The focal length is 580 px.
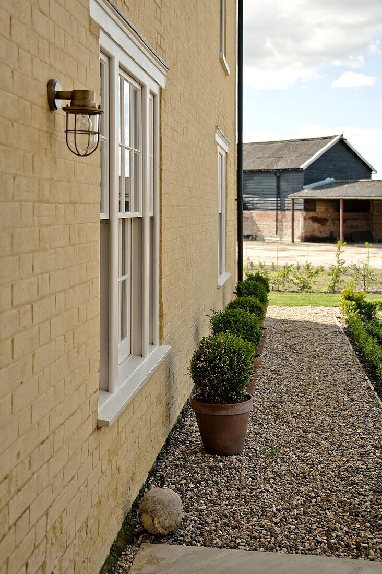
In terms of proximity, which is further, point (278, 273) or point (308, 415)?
point (278, 273)

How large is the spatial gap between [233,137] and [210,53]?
4.35 metres

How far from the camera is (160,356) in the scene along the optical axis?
4.55m

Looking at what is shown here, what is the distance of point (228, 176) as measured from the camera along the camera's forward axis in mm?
11195

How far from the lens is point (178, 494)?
13.8 feet

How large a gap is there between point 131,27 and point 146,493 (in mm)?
2893

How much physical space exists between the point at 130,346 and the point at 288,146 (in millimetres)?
37908

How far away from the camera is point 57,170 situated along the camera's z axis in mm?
2461

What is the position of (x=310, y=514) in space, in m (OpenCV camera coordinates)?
(0.82, 1.56, 4.00)

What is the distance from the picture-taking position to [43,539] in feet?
7.73

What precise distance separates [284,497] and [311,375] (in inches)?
144

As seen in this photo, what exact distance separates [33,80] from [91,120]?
1.07 ft

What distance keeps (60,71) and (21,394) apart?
1.35m

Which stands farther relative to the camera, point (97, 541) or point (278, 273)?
point (278, 273)

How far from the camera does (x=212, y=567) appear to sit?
3262 millimetres

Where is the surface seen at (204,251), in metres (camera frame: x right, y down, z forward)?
(0.18, -0.46, 7.55)

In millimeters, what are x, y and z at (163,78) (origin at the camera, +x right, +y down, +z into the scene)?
(-221, -1649, 4613)

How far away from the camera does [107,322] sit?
352 centimetres

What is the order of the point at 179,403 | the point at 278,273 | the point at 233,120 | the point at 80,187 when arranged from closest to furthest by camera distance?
the point at 80,187 → the point at 179,403 → the point at 233,120 → the point at 278,273

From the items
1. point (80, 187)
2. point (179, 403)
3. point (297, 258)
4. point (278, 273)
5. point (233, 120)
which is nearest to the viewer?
point (80, 187)

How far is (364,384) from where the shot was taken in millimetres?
7375

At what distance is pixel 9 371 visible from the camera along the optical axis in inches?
80.0

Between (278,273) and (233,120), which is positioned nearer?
(233,120)
